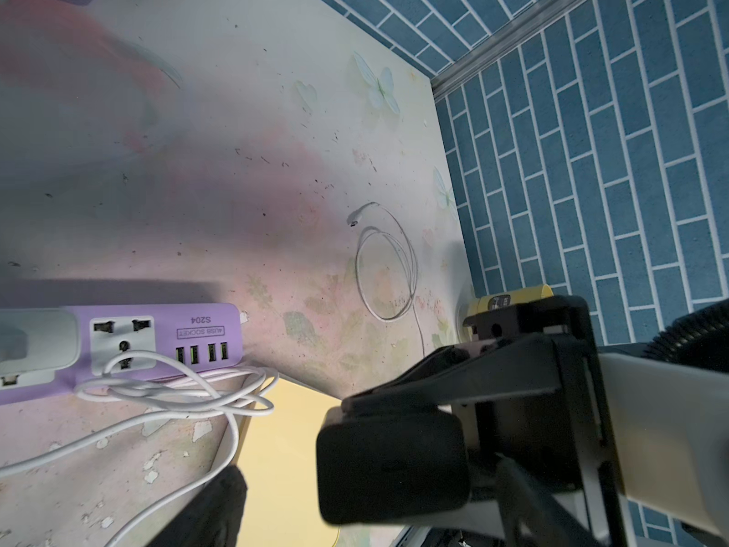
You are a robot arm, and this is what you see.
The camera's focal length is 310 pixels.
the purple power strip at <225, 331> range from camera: 248 mm
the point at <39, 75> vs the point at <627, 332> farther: the point at <627, 332>
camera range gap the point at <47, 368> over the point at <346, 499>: 88 mm
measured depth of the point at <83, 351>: 185 mm
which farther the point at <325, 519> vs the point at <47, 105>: the point at <47, 105>
